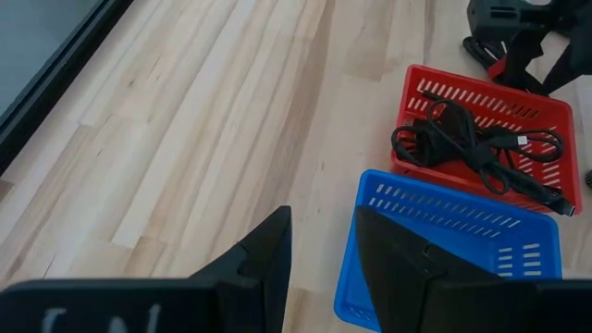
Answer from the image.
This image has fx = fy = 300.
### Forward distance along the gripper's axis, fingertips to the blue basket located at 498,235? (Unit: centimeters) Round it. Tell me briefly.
Around 13 centimetres to go.

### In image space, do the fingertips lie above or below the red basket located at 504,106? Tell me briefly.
The fingertips appear below the red basket located at 504,106 in the photo.

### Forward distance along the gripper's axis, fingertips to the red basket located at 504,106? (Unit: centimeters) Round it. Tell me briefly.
Around 20 centimetres to go.

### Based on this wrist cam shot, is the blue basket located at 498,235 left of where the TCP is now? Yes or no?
no

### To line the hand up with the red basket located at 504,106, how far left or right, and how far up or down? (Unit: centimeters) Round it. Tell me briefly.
19 centimetres right and 1 centimetre up, then it's aligned.

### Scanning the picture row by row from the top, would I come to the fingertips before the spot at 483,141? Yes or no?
No.

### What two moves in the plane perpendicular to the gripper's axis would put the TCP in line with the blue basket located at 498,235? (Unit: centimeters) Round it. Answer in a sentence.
To line the gripper up with the blue basket located at 498,235 in its own frame, it should move 16 centimetres right and 9 centimetres down.

